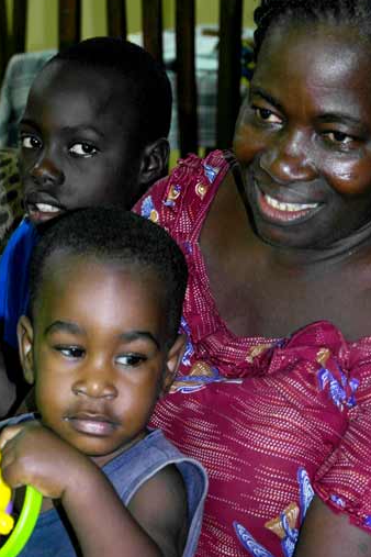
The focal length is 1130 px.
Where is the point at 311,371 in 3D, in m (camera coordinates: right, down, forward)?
(0.13, 0.10, 1.19)

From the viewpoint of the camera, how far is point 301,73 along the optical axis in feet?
3.86

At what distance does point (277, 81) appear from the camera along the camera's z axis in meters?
1.20

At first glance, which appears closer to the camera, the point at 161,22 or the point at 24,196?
the point at 24,196

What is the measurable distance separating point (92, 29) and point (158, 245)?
15.8ft

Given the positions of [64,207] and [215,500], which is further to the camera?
[64,207]

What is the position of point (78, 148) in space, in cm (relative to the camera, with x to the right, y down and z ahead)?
(-17, -20, 177)

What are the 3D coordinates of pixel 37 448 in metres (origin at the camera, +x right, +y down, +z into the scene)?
(-0.15, 0.17, 1.11)

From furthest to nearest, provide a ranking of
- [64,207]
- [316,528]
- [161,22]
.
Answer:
[161,22]
[64,207]
[316,528]

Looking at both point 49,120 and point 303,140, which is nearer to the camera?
point 303,140

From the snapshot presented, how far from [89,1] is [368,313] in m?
4.92

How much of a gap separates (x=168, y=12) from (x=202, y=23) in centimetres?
22

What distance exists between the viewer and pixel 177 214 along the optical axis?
144cm

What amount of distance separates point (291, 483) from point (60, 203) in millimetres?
696

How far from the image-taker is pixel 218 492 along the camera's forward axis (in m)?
1.23

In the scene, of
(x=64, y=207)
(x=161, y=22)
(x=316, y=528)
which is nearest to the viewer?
(x=316, y=528)

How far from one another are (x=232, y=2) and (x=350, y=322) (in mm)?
1975

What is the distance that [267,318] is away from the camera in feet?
4.38

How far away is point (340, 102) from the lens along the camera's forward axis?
1162mm

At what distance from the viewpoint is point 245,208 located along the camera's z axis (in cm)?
142

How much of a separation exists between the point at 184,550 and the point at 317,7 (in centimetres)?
59

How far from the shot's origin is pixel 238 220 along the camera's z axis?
1420 millimetres

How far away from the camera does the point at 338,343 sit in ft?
3.99
